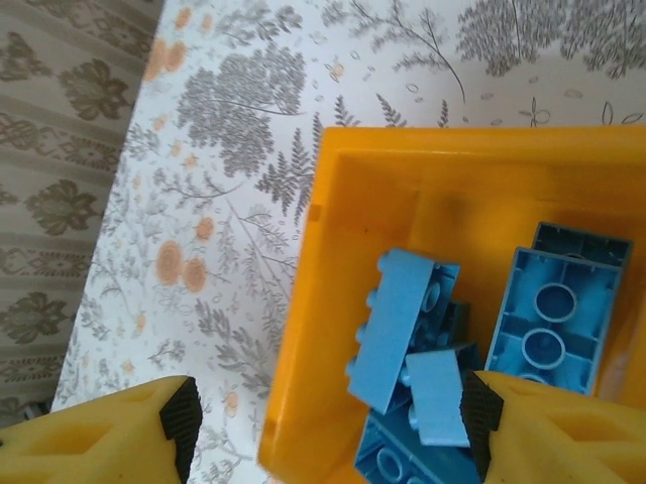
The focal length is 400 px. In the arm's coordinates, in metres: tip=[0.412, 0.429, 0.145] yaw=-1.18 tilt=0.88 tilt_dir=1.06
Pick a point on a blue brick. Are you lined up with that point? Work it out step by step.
Blue brick: pixel (555, 315)
Spot straight below the gripper: (433, 367)
Offset right in the picture ~ 0.040 m
Offset up in the picture ~ 0.017 m
Picture right, in the arm's axes = (cos(yaw), sin(yaw)) = (cos(-1.18), sin(-1.18)) = (0.381, -0.925)
Picture up, in the arm's axes = (-sin(yaw), cos(yaw)) = (0.925, 0.381)
Move = offset right * picture right + offset up * picture up = 0.040 * (0.381, -0.925) + 0.017 * (0.925, 0.381) = (0.031, -0.031) m
Target = tip + move = (0.412, 0.429) + (0.031, -0.031) = (0.443, 0.398) m
Length of the move = sqrt(0.031**2 + (-0.031)**2) = 0.044 m
Lined up (within 0.02 m)? 0.044 >= 0.02, so no
